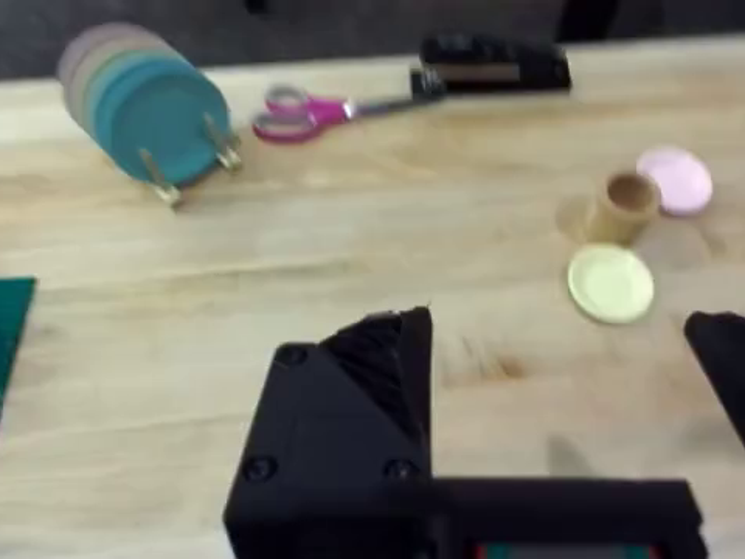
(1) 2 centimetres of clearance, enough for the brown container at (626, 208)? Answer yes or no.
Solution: no
